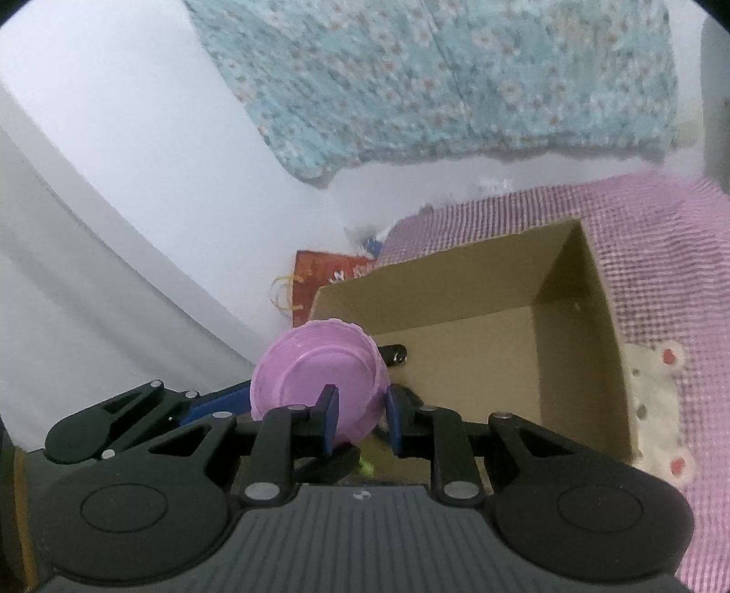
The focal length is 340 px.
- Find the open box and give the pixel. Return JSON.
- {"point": [580, 365]}
